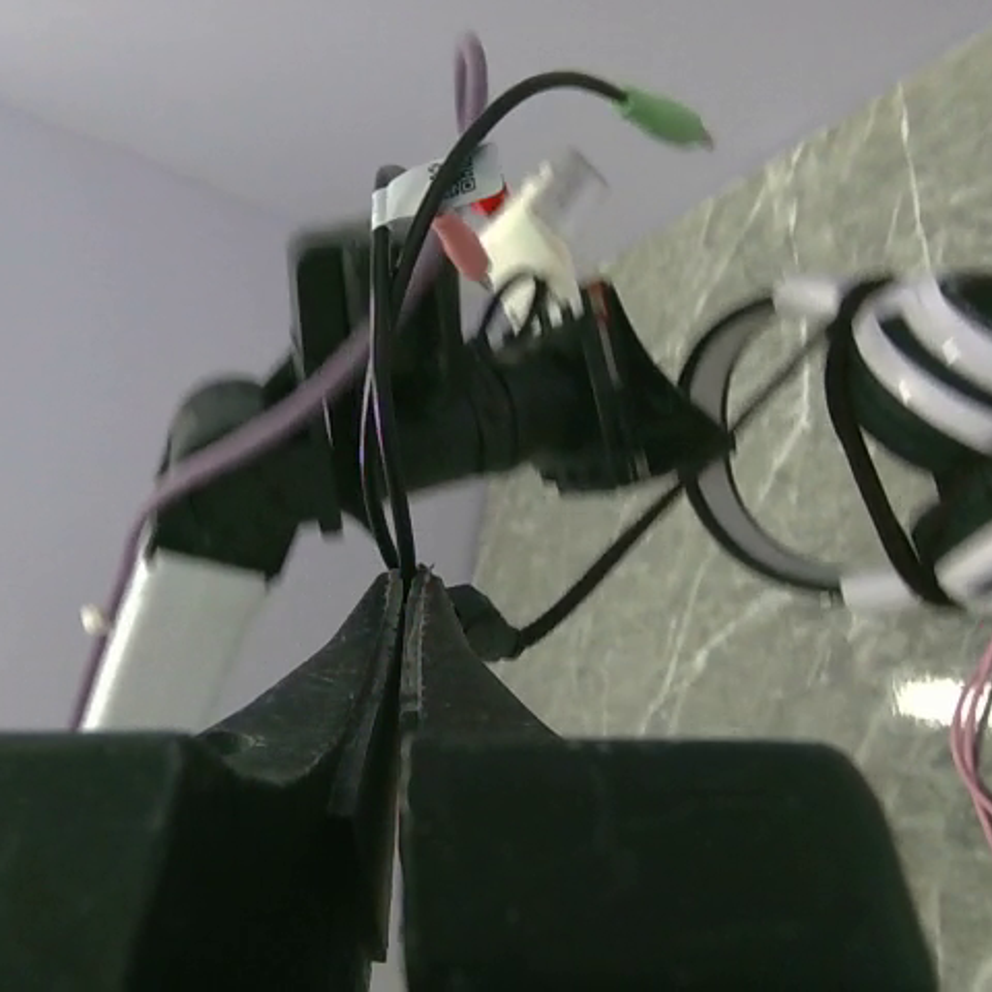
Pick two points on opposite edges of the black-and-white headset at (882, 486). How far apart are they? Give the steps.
Physical span ≈ 13.6 cm
Edge pixels: (882, 277), (882, 606)
Span in the image = 606 - 277 = 329 px
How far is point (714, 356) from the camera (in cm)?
40.2
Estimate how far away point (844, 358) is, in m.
0.316
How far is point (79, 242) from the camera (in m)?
0.865
